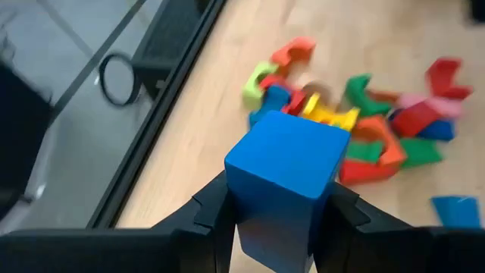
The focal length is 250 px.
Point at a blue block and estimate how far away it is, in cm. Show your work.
Location: (282, 162)
Edge pixels: (226, 174), (323, 204)
Span in the image = √((323 - 226)² + (204 - 174)²) = 102 px
True span ≈ 3.0 cm
Distance = focal length × true span / span in the image = 250 × 3.0 / 102 = 7.4 cm
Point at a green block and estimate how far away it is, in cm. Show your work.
Location: (371, 107)
Edge pixels: (352, 77), (377, 114)
Span in the image = √((377 - 352)² + (114 - 77)²) = 45 px
True span ≈ 6.0 cm
Distance = focal length × true span / span in the image = 250 × 6.0 / 45 = 33.3 cm
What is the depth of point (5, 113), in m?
1.090
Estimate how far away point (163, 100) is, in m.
0.339
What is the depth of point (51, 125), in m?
1.328
